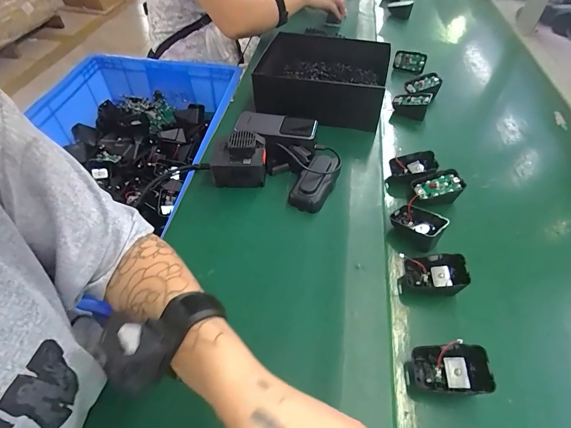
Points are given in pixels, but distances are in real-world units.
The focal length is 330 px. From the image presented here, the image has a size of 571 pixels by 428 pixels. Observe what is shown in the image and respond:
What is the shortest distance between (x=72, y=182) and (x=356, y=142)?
17.50 inches

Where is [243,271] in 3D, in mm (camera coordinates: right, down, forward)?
(-62, 85, 501)

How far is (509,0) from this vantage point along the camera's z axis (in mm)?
1263

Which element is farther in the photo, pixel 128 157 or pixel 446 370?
pixel 128 157

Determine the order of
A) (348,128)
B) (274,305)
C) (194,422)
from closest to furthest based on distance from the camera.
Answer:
(194,422)
(274,305)
(348,128)

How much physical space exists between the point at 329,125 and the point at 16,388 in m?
0.549

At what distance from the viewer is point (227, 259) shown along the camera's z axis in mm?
505

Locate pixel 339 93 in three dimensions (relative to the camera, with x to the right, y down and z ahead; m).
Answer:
(0.094, -0.206, 0.572)

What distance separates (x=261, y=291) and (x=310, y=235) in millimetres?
114

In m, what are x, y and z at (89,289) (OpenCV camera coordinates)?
(-0.176, 0.068, 0.310)

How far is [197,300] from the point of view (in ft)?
0.888

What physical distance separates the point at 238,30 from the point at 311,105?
372 millimetres

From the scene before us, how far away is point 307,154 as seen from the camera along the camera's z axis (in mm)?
515

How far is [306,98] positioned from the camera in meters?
0.600

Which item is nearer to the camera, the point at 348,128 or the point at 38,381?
the point at 38,381

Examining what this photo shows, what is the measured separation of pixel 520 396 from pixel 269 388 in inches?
11.35

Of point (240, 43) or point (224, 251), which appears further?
point (240, 43)

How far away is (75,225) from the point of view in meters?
0.264

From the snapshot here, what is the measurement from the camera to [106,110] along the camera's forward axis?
2.751ft

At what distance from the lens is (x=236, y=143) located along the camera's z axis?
49.8 cm

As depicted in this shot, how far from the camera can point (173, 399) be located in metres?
0.312

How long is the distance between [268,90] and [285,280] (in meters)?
0.333

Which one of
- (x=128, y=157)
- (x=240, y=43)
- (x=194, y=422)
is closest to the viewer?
(x=194, y=422)
